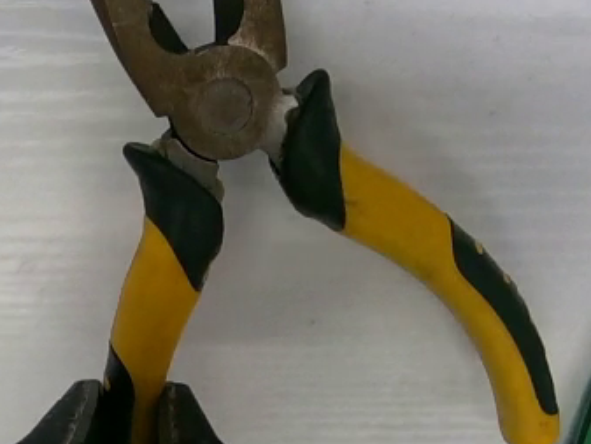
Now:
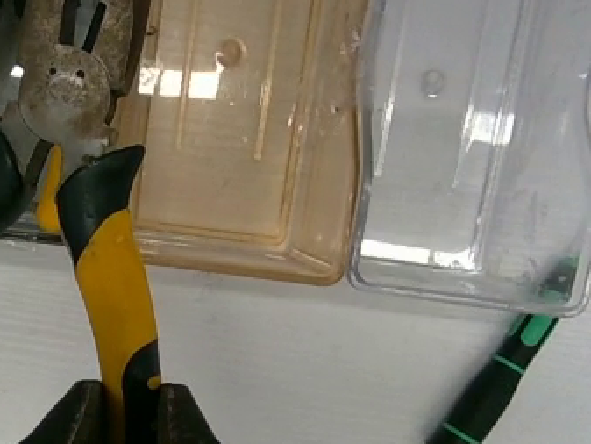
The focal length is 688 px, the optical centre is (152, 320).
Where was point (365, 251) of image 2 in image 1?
out of view
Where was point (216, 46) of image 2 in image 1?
out of view
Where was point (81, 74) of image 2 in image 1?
moved
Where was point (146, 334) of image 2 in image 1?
moved
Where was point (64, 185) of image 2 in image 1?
moved
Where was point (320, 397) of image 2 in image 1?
out of view
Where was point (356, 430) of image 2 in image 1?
out of view
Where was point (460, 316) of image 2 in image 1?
out of view
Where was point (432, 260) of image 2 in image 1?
out of view
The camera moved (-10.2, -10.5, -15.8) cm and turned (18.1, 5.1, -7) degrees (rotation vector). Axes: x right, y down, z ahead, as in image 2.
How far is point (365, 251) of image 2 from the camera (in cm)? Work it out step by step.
In image 1: out of view, so can't triangulate
Depth ≈ 28.0 cm
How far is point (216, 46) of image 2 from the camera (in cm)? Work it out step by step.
In image 1: out of view, so can't triangulate
Depth ≈ 26.9 cm
